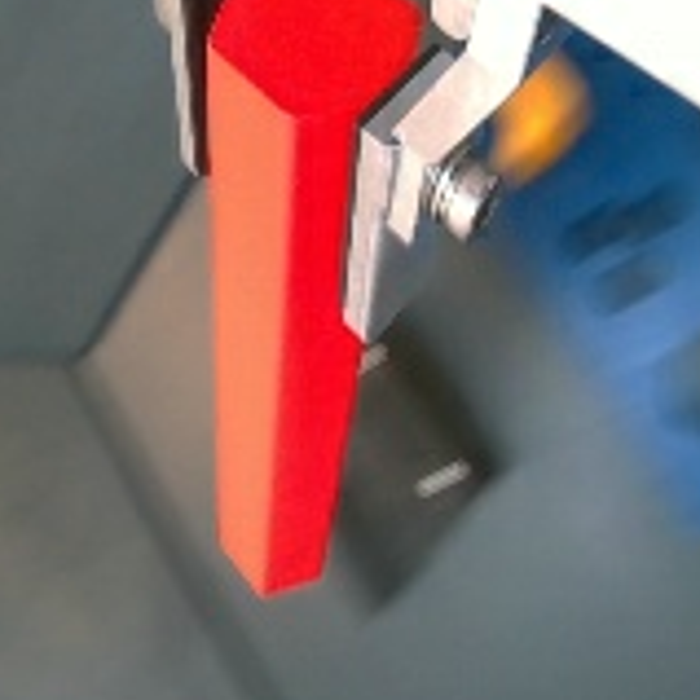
Prompt: Quick check: how far is pixel 530,292 from pixel 11,570? (Unit: centimeters) Roughly is fine. Just the number.
Response: 40

Prompt: What's the z-distance of pixel 217,622 from the camera? (Unit: centimeters) Roughly is fine. Just the number.
Response: 52

Prompt: How far is pixel 11,570 from where the picture was taken? (Unit: centimeters) Roughly is fine. Just the number.
Response: 50

Prompt: From where this photo was taken, how far away is pixel 37,407? (Unit: centimeters) Roughly is fine. Just the number.
Response: 55

Prompt: How much is the distance from pixel 217,622 to pixel 138,671? (Unit: centimeters) Roughly is fine. Just the number.
Response: 6

Prompt: Camera-to-pixel 160,429 range? (Unit: centimeters) Roughly is fine. Just the number.
Response: 54

Prompt: What's the depth of pixel 138,671 in this frame? (Unit: centimeters) Roughly is fine. Just the number.
Response: 49

Prompt: What's the camera depth reading for pixel 33,6? (Unit: centimeters) Roughly is fine. Just the number.
Response: 44

